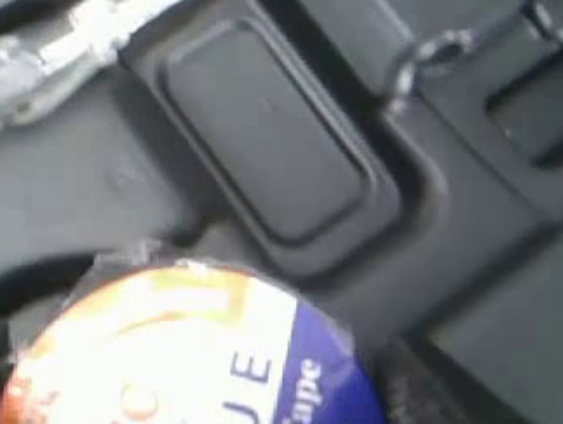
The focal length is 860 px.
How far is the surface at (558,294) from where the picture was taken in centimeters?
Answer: Looks like 13.6 cm.
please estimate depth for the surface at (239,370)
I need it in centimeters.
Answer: It's about 10.3 cm away.
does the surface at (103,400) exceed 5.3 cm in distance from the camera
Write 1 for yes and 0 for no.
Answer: 1
